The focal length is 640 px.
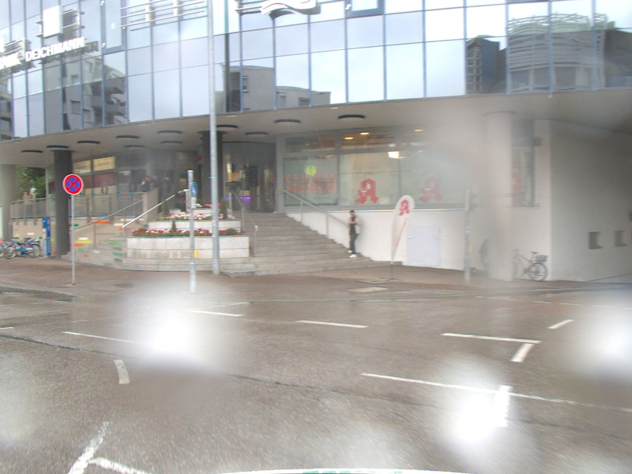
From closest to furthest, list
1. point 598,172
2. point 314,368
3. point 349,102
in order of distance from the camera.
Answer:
point 314,368 → point 349,102 → point 598,172

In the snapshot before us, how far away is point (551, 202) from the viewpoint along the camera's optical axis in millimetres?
23458

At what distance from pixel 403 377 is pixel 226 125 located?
56.9ft

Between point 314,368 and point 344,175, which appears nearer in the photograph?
point 314,368

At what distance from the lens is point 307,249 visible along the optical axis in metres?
24.2

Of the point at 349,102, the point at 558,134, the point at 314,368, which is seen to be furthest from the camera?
the point at 558,134

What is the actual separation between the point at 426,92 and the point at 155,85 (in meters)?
9.63

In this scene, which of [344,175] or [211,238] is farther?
[344,175]

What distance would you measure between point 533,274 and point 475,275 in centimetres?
211

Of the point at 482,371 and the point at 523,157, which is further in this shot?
the point at 523,157

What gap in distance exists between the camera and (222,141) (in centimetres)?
2524

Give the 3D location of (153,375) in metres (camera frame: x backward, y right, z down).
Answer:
(-7.37, -1.87, 1.52)

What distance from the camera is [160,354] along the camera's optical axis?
343 inches

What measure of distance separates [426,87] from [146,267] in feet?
36.0

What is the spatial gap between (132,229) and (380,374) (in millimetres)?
22924

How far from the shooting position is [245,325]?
1176 cm

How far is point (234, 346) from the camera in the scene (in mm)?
9348

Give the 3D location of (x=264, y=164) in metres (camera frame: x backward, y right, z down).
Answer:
(-28.85, -2.33, -3.12)

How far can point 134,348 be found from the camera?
9.25m

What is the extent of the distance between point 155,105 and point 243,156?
21.2ft

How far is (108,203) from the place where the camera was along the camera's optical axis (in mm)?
28966

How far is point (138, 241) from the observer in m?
23.2

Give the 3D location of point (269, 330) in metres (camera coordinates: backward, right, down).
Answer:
(-11.12, -0.80, 1.54)
